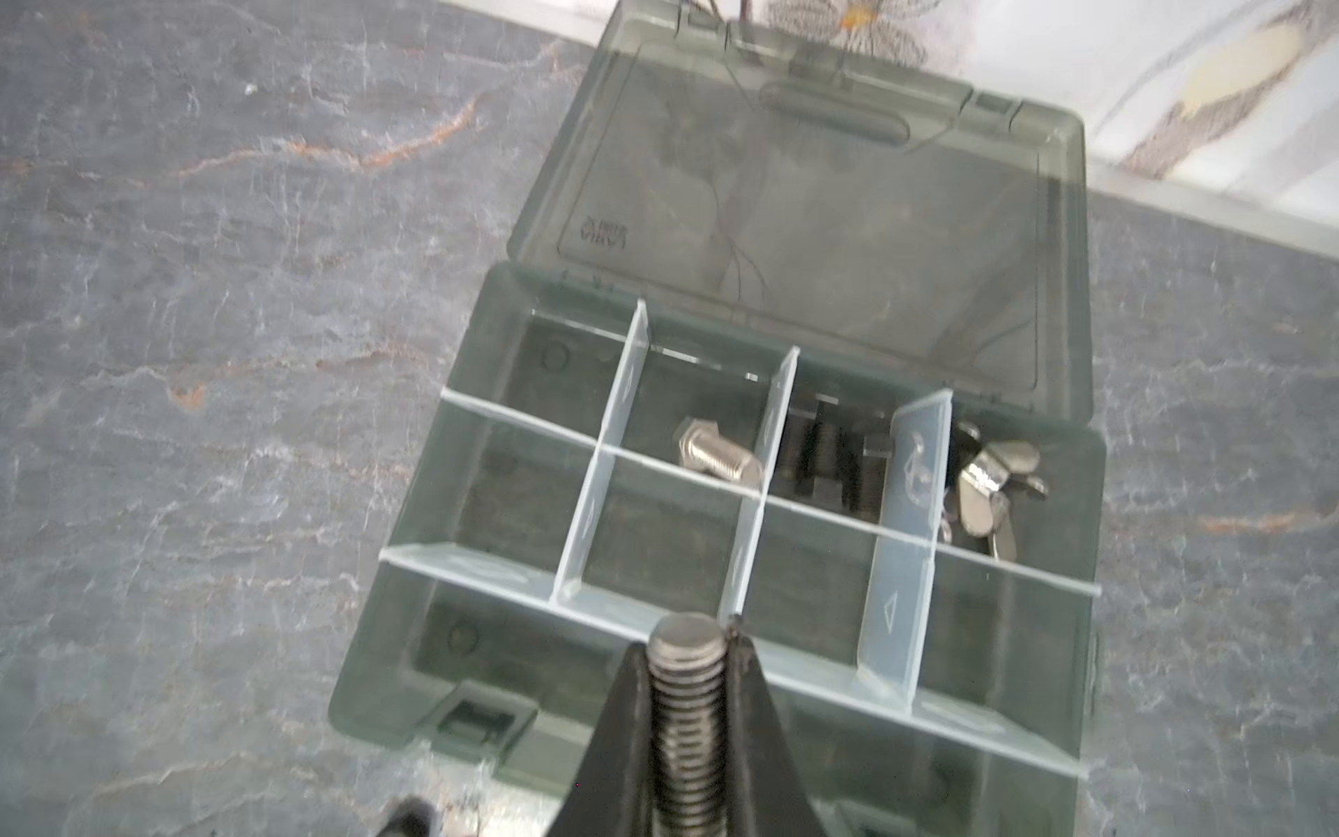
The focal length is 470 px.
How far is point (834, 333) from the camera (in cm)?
27.1
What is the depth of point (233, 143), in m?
0.287
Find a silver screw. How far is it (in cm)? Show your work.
Pixel: (708, 451)
Edges: (674, 437), (760, 463)
Apparent span = sqrt((760 - 674)**2 + (463 - 437)**2) = 90 px
Actual span ~ 4.0 cm
Distance = focal length * actual span / apparent span = 470 * 4.0 / 90 = 20.9 cm
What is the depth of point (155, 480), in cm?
24.9
